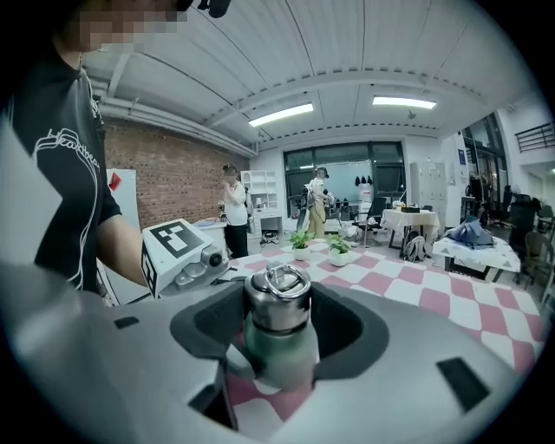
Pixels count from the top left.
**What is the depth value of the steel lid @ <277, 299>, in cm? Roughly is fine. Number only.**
8

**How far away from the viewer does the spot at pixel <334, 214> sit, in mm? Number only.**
3408

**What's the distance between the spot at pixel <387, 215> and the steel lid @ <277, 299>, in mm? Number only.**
2726

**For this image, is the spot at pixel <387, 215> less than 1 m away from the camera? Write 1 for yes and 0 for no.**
0

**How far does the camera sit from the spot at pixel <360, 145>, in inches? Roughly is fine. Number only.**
117

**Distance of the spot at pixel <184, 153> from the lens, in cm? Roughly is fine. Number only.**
205

